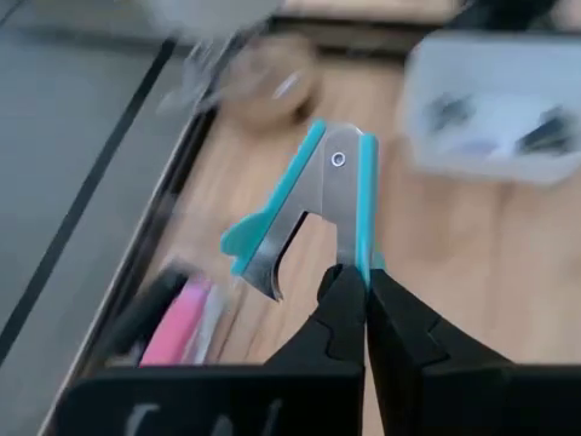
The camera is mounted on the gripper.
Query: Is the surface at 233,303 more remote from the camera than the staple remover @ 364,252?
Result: yes
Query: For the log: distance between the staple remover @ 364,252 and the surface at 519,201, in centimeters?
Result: 38 centimeters
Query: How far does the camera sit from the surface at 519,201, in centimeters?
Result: 41 centimeters
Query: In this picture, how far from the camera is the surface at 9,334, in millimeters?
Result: 1509 millimeters
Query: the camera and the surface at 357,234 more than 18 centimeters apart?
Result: no
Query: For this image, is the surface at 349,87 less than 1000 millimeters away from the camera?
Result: yes
